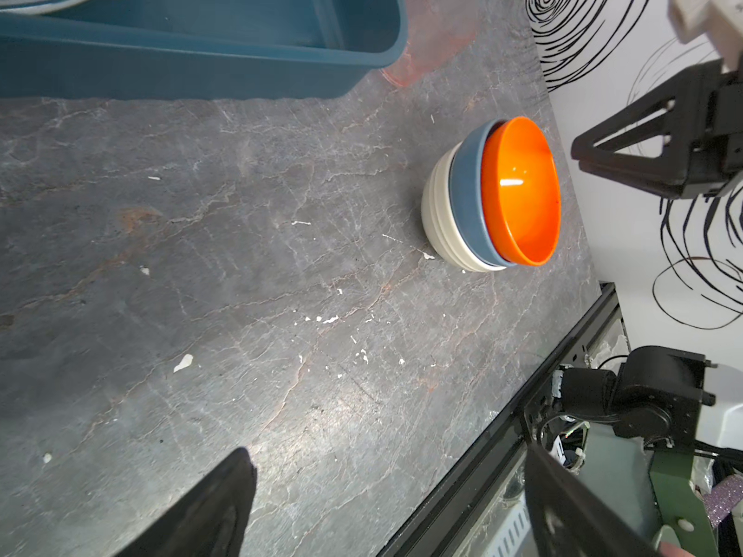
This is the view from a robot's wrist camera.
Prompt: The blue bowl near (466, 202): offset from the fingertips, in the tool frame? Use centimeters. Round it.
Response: right: 6, then up: 3, then forward: 18

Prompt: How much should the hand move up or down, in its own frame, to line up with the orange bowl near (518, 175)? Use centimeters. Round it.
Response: up: 4

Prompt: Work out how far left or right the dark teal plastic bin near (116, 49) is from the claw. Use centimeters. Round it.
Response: left: 11

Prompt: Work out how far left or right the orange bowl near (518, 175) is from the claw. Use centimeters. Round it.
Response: right: 12

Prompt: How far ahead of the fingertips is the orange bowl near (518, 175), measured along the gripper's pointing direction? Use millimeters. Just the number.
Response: 237

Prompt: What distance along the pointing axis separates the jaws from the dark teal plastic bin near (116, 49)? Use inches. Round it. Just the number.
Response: 4

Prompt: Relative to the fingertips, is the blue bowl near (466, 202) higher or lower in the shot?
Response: higher

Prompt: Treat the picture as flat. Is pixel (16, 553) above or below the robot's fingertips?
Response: below

